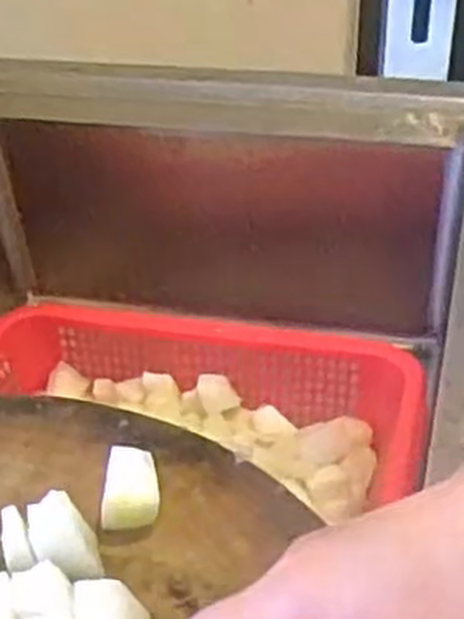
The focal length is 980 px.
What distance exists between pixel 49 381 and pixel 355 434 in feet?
1.05

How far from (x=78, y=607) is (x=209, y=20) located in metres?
1.43

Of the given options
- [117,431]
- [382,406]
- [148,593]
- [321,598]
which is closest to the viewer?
[321,598]

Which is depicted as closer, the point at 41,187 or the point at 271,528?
the point at 271,528

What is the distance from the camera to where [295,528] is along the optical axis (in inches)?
19.14

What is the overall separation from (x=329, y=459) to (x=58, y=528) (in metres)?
0.48

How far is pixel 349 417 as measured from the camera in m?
0.94

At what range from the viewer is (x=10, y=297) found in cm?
113.7

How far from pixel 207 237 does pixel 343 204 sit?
165 millimetres

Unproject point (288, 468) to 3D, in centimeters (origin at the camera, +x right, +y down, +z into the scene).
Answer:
(5.3, 14.7, 89.7)

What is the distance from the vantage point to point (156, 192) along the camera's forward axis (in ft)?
3.63

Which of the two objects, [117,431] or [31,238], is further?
[31,238]

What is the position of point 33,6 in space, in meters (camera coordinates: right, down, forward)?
(-0.309, -0.463, 1.601)

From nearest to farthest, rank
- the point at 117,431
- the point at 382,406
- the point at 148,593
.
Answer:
1. the point at 148,593
2. the point at 117,431
3. the point at 382,406

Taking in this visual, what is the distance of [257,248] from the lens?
1.17 meters

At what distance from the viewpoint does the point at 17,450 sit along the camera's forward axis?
21.15 inches

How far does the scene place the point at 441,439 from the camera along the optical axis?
0.68 meters

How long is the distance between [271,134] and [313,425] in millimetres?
291

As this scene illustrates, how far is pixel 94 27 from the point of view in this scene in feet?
5.56

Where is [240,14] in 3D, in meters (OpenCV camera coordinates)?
(0.013, -0.486, 1.732)

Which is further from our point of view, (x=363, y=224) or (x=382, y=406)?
(x=363, y=224)

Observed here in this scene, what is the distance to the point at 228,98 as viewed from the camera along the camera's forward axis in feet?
3.36
